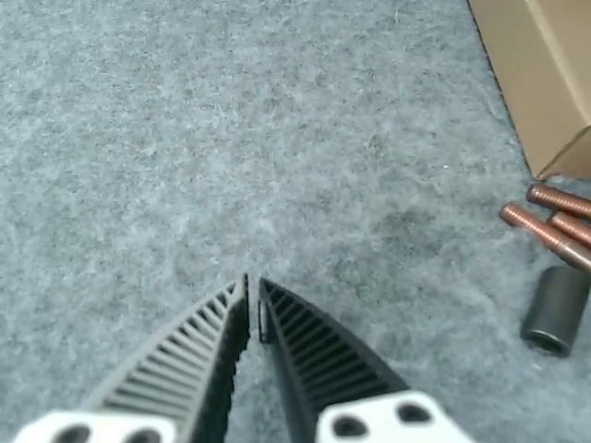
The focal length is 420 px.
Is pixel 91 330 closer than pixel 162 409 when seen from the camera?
No

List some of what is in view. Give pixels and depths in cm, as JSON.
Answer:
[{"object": "sleeve", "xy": [554, 309], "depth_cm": 15.4}]

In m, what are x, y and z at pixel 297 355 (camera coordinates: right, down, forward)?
(0.002, 0.031, 0.096)

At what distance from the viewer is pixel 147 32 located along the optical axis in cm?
22.2

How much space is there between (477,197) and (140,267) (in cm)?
15.0

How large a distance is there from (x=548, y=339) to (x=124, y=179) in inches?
7.18

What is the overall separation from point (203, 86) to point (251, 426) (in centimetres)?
15.5

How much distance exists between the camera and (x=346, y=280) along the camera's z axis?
0.17 metres

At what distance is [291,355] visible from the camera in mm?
96

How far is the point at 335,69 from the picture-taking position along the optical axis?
217mm

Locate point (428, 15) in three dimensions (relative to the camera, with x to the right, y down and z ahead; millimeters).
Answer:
(80, -117, 238)

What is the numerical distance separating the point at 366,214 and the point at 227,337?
0.10m

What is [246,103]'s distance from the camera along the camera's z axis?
20.6 centimetres

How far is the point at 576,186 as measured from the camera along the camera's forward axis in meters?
0.19

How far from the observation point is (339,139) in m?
0.20

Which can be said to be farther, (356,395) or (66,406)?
(66,406)

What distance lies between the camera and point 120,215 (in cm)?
18.0
